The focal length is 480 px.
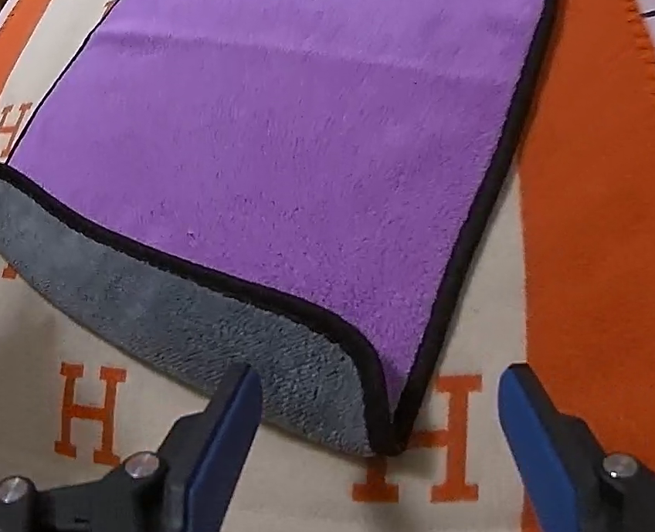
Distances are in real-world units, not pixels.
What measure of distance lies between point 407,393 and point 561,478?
8.7cm

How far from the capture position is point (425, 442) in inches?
6.04

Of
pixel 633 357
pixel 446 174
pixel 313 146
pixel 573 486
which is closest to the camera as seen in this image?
pixel 573 486

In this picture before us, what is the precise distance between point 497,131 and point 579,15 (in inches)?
3.64

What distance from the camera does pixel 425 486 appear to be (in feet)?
0.488

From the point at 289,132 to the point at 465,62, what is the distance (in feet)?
0.277

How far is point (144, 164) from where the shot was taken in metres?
0.220

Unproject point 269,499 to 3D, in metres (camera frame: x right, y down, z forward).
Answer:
(-0.023, 0.087, 0.162)

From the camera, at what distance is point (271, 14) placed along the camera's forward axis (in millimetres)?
231

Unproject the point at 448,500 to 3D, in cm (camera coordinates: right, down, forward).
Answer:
(4.0, 8.1, 14.5)

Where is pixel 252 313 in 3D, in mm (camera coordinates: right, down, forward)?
(-26, 17, 166)

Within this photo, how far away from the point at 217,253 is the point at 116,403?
0.083 m

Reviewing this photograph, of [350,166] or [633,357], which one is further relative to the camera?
[350,166]

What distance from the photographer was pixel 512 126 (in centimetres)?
17.5

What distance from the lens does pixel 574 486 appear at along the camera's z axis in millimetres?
66

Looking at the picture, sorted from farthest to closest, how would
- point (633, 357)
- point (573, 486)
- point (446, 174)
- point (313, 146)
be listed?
1. point (313, 146)
2. point (446, 174)
3. point (633, 357)
4. point (573, 486)

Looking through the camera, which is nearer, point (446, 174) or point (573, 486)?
point (573, 486)

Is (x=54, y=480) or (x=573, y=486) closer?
(x=573, y=486)

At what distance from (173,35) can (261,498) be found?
248 millimetres

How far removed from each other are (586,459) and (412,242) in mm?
111

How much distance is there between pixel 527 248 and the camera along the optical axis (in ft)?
0.538

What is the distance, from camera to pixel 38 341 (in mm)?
213

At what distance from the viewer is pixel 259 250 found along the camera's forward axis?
188 millimetres
